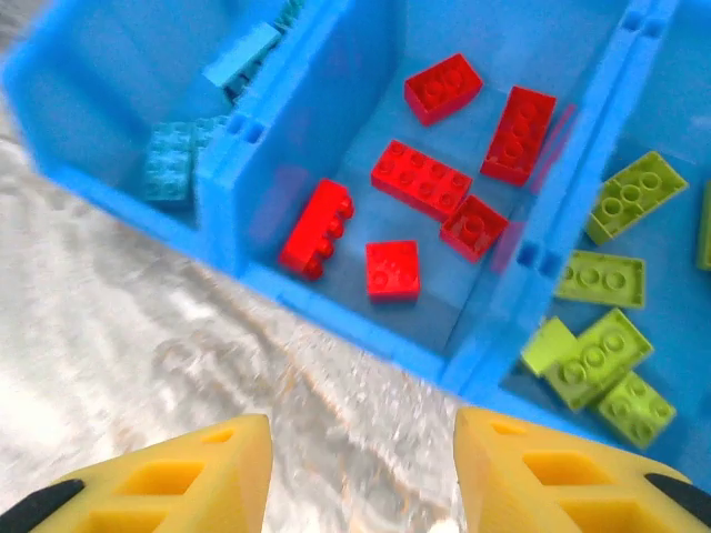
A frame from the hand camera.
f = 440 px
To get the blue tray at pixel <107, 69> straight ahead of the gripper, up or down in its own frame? up
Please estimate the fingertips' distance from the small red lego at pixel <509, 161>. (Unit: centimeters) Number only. 25.2
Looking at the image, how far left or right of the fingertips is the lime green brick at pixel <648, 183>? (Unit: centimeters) right: 19.4
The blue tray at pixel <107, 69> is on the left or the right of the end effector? left
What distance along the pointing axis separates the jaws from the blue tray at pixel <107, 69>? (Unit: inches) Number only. 9.8
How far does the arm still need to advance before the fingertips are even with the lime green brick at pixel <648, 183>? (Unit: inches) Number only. 8.4
